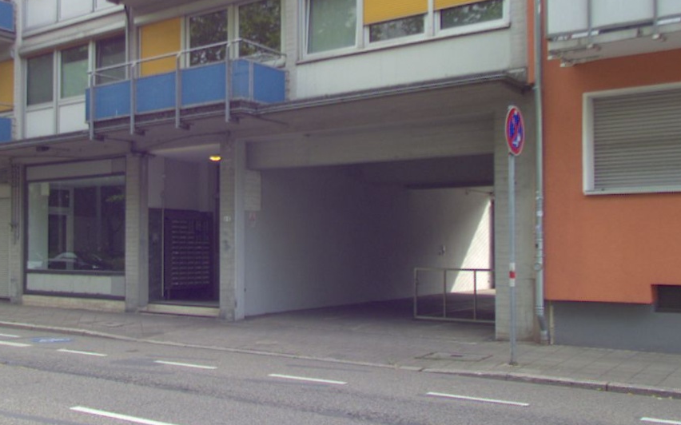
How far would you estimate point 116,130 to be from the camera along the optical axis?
14.7 m

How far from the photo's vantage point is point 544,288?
11800 millimetres

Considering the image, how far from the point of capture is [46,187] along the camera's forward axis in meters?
18.5

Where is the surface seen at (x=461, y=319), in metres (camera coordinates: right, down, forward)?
(2.17, 1.95, 15.52)

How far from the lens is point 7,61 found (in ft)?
61.0

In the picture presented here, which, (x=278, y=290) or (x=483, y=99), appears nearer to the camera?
(x=483, y=99)

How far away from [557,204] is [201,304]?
7507mm

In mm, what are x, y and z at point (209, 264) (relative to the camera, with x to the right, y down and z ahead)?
(-2997, 1158, 18040)

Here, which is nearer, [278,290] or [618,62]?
[618,62]

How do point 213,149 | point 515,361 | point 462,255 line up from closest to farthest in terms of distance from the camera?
point 515,361
point 213,149
point 462,255

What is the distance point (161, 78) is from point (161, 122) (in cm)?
79

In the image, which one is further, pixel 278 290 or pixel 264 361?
pixel 278 290

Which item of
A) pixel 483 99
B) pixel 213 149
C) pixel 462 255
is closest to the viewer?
pixel 483 99

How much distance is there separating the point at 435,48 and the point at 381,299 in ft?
27.8

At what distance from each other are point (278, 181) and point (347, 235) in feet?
10.00

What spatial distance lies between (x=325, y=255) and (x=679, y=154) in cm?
814

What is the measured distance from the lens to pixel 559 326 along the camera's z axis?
12.1 metres

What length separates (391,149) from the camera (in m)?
14.1

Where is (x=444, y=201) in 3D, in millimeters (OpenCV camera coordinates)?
(2841, -285, 23701)

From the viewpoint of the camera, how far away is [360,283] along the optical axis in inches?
758

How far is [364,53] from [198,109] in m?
2.94

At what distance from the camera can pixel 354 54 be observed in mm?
13838

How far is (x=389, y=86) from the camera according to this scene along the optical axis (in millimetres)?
12463
